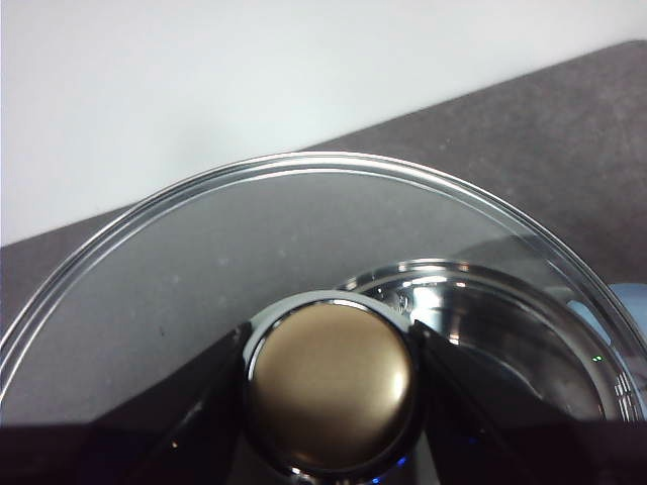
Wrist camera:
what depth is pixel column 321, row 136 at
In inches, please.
The distance between the lens and pixel column 321, row 136 is 31.9 in.
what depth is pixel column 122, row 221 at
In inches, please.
The distance between the lens and pixel column 122, row 221 is 7.4 in.
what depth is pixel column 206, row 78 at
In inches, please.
The distance between the lens and pixel column 206, row 78 is 26.6 in.
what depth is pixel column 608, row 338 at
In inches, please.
The distance between the lens and pixel column 608, row 338 is 6.7 in.
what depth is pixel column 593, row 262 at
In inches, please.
The distance between the lens and pixel column 593, row 262 is 22.0 in.
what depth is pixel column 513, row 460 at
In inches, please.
The distance between the lens and pixel column 513, row 460 is 2.8 in.
